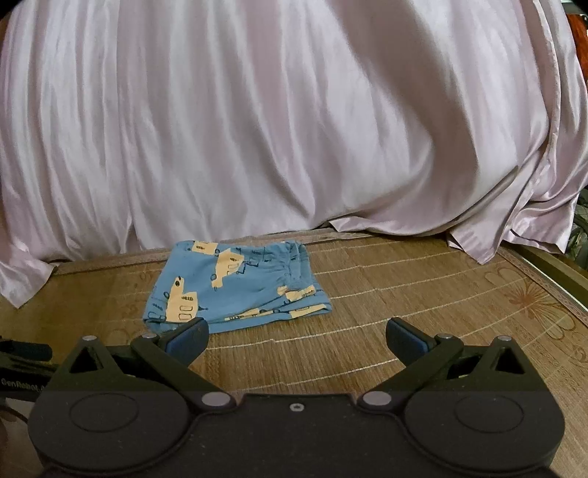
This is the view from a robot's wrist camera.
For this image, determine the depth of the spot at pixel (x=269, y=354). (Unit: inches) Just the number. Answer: 11.7
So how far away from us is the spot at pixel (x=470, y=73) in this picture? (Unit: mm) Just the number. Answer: 304
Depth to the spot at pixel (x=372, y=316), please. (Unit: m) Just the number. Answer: 0.345
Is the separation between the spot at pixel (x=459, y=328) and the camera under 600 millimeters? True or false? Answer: true
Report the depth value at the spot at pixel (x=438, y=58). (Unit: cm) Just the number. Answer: 30.4
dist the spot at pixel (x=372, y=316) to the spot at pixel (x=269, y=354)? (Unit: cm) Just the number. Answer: 14.1
